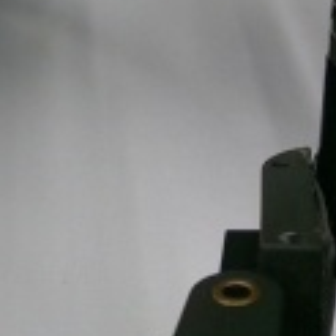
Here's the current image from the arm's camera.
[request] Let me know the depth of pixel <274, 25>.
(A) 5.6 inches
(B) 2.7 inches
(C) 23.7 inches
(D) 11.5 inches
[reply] D
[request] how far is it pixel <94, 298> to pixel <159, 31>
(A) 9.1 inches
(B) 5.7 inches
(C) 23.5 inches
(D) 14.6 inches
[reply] B
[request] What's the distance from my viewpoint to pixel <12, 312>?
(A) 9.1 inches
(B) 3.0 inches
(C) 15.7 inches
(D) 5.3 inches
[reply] A
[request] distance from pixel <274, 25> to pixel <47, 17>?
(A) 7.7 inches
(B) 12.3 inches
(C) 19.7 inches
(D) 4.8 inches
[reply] D
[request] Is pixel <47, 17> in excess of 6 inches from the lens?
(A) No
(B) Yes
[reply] B
